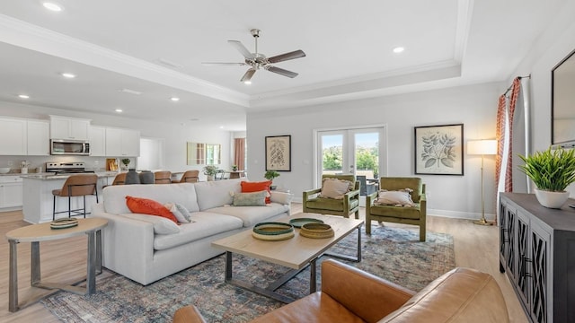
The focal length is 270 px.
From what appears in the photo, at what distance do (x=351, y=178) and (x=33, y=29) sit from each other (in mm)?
4960

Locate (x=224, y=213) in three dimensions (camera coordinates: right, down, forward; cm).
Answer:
(-81, 66, 350)

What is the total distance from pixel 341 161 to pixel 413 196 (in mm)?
2342

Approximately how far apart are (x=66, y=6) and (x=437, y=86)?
563 cm

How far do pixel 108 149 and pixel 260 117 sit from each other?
4486 mm

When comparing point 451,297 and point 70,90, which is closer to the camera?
point 451,297

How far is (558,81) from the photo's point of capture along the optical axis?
8.00 ft

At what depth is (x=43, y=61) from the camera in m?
3.70

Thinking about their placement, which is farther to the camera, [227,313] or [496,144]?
[496,144]

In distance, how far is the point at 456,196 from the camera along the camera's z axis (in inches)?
203

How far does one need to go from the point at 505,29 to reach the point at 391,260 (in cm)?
279

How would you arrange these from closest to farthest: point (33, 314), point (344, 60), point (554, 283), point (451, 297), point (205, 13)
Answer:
point (451, 297)
point (554, 283)
point (33, 314)
point (205, 13)
point (344, 60)

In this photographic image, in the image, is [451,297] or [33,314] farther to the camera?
[33,314]

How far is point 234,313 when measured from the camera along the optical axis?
6.58 feet

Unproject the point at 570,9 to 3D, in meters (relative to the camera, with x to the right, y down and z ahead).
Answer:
(2.49, -1.34, 2.40)

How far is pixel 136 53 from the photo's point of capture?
13.4 feet

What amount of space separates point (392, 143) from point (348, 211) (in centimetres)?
225

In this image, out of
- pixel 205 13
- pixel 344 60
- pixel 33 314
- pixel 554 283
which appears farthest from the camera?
pixel 344 60

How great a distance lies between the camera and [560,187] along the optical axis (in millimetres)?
1889

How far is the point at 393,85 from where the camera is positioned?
510 centimetres

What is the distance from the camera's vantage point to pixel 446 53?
13.8 ft

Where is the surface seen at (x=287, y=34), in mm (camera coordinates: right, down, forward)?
(-6, -1662, 3561)

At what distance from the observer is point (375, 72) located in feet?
16.7
